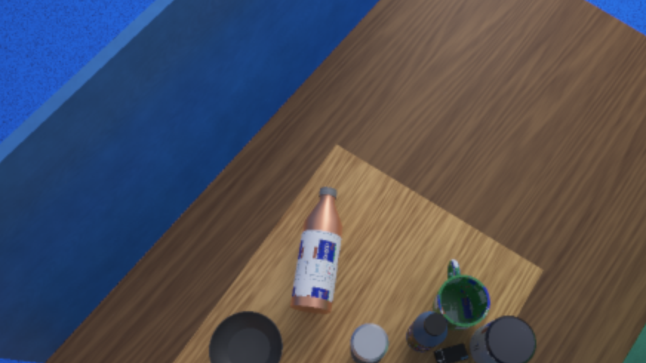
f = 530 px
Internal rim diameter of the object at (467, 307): 7 cm
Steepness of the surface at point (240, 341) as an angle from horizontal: 1 deg
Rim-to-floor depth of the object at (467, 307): 8 cm
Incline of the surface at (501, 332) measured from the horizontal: 0 deg
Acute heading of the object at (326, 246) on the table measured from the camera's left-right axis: 82 deg
